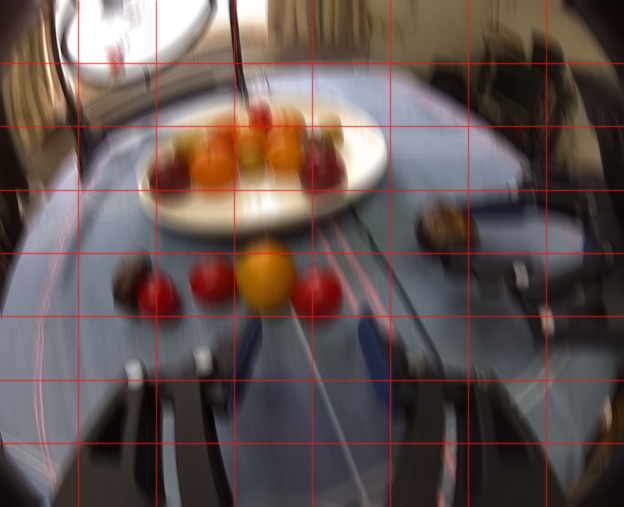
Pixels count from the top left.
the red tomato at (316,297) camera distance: 4.9 in.
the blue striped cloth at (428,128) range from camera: 12.3 in.
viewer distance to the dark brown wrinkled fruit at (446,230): 4.7 in.
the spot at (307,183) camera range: 6.9 in.
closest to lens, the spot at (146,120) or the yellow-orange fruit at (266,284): The yellow-orange fruit at (266,284).
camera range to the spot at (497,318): 5.2 in.
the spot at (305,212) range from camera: 5.8 in.
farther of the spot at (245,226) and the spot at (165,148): The spot at (165,148).
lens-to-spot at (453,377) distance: 2.7 in.
